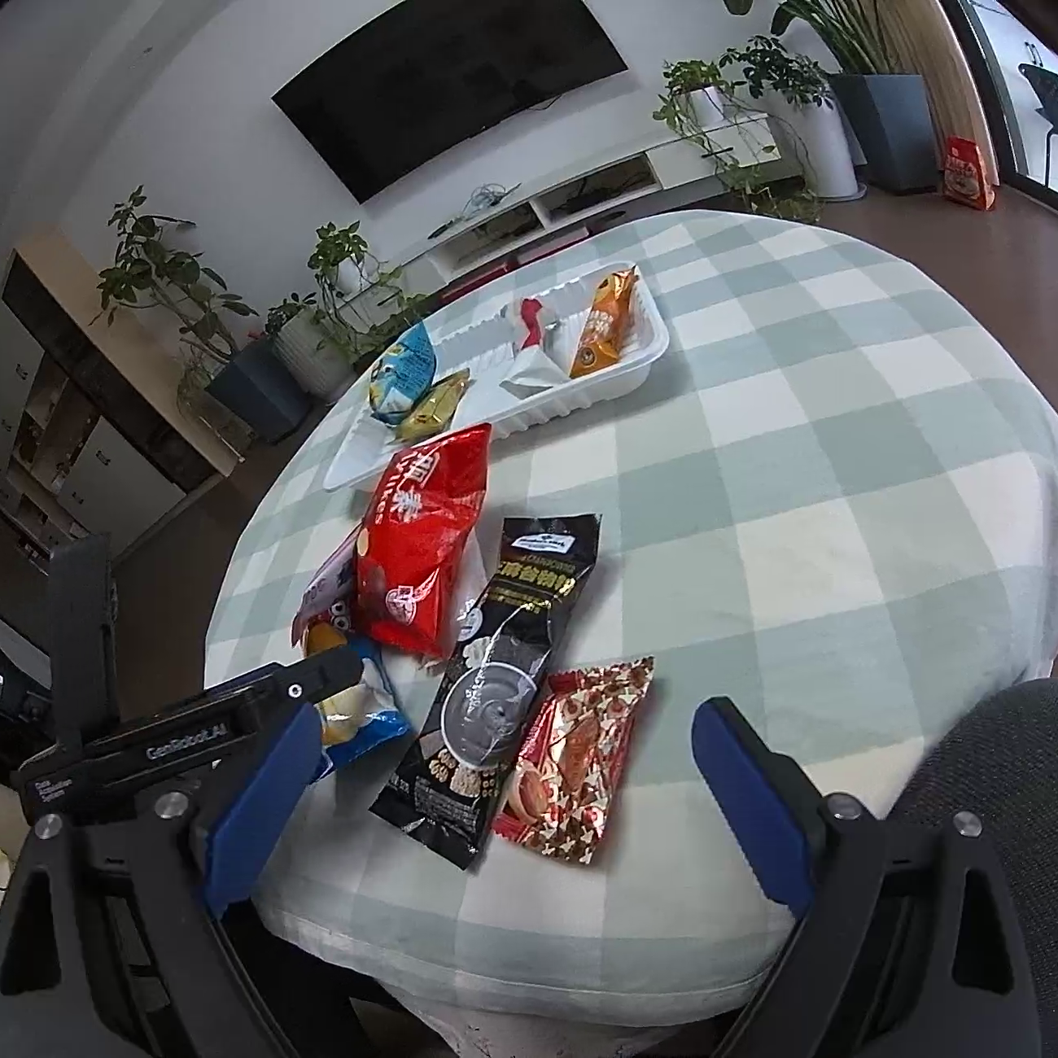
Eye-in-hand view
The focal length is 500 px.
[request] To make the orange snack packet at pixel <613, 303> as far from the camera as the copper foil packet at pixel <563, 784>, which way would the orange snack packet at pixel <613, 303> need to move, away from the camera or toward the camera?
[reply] toward the camera
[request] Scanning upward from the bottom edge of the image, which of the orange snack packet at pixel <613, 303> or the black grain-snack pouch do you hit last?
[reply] the orange snack packet
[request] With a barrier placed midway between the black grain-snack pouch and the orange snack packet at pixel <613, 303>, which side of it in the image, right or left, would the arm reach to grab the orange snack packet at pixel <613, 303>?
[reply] right
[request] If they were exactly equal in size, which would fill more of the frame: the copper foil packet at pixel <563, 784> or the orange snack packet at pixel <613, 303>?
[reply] the copper foil packet
